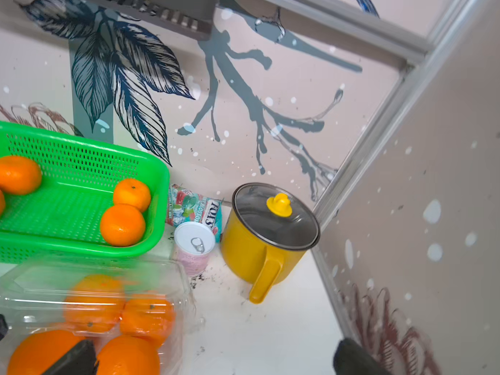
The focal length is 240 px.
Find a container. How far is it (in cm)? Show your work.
Position in the image: (271, 230)
Edge pixels: (231, 211), (293, 267)
Size in the image = sqrt((293 - 231)**2 + (267 - 211)**2) = 84 px
True size ~ 14.3 cm
Depth = focal length * true size / size in the image = 240 * 14.3 / 84 = 40.9 cm
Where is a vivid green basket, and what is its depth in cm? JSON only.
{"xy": [49, 220], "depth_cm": 44.7}
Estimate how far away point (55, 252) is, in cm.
33.2
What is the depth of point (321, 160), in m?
0.614
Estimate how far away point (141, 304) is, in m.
0.325
